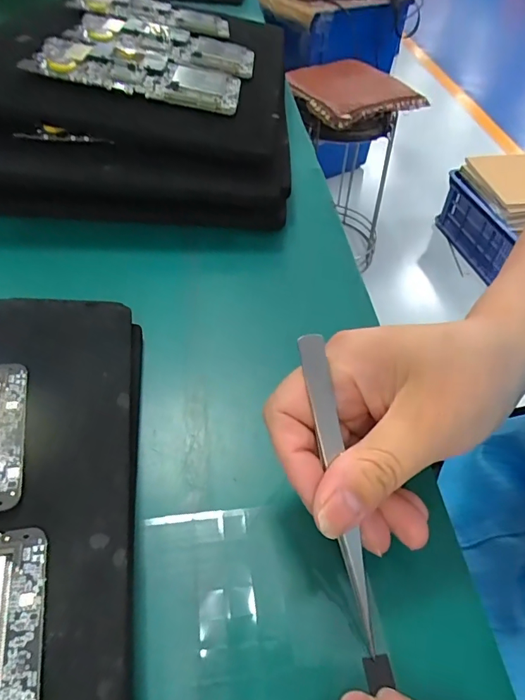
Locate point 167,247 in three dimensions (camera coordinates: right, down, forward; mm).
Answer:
(-68, -73, 333)

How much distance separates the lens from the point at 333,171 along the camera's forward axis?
60.31 inches

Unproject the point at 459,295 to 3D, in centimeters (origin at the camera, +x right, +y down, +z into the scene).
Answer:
(61.4, -16.9, 145.4)

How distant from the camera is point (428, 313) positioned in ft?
4.99

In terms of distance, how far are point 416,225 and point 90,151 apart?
1794 millimetres

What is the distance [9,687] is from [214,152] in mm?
302

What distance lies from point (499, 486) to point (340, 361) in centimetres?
15.2

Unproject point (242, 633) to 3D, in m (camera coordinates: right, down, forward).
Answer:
(-0.008, 0.111, 0.183)

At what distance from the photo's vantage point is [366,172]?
5.611 feet

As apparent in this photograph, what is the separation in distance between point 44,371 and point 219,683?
5.91 inches

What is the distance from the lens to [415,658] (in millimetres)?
179

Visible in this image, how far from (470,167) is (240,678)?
4.856 ft

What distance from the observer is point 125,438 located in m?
0.21

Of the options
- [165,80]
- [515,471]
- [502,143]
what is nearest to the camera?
[515,471]

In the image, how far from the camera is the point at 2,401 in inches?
7.97

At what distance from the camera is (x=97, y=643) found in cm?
15.5

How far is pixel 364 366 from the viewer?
0.602ft

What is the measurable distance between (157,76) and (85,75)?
2.05 inches

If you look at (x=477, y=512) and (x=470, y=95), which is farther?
(x=470, y=95)

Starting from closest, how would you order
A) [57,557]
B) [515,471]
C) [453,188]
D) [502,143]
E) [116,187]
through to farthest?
[57,557], [515,471], [116,187], [453,188], [502,143]

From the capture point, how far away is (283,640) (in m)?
0.18

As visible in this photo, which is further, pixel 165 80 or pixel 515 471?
pixel 165 80
